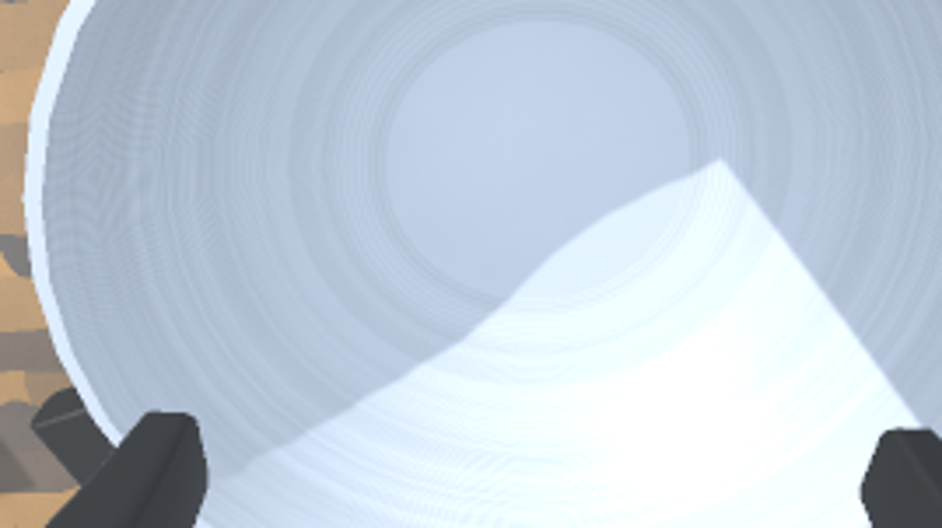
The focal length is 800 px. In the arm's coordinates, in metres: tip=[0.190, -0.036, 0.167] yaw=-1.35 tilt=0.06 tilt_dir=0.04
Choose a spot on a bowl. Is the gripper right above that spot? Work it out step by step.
Bowl: at (558, 166)
Where the gripper would land: (515, 170)
Error right in the picture ≈ 0.012 m
Error up in the picture ≈ 0.001 m
Picture right, in the arm's axes = (cos(yaw), sin(yaw)) = (cos(-1.35), sin(-1.35)) = (0.219, -0.976)
Picture up, in the arm's axes = (-sin(yaw), cos(yaw)) = (0.976, 0.219)
Move = error right × picture right + error up × picture up = 0.012 × (0.219, -0.976) + 0.001 × (0.976, 0.219) = (0.004, -0.011) m
Goal = tip + move = (0.190, -0.036) + (0.004, -0.011) = (0.194, -0.047) m
Length of the move = √(0.004² + (-0.011)²) = 0.012 m
Lined up (within 0.02 m)? 0.012 < 0.02, so yes
